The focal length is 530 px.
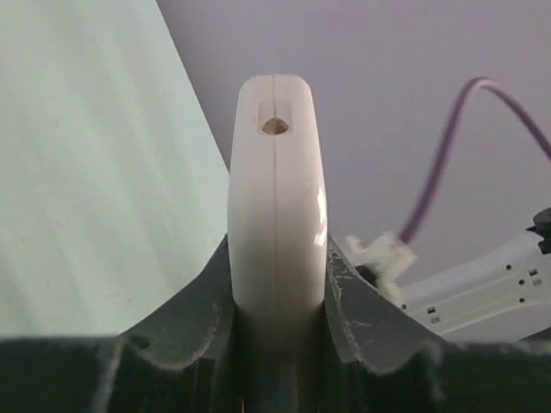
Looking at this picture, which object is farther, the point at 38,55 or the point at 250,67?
the point at 250,67

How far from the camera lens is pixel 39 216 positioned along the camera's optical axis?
0.37 m

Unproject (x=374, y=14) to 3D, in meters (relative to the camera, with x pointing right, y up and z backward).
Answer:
(0.152, 0.295, -0.777)

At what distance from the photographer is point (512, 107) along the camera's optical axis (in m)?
0.75

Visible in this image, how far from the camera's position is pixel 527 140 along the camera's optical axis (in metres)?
0.77

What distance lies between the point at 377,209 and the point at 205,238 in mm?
318

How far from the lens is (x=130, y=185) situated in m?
0.51

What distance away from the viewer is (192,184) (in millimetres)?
658

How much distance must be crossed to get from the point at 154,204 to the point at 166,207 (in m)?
0.02

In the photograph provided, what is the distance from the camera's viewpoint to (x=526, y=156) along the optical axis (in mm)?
772

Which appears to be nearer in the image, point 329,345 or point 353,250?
point 329,345

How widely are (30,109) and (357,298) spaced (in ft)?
1.19

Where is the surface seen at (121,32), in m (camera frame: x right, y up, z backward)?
(-0.182, 0.205, -0.607)

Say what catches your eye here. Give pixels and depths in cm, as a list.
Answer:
- remote control [276,201]: 9.2 cm

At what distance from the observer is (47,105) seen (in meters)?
0.42

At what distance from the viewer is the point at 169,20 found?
845mm

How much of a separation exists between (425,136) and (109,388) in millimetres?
806
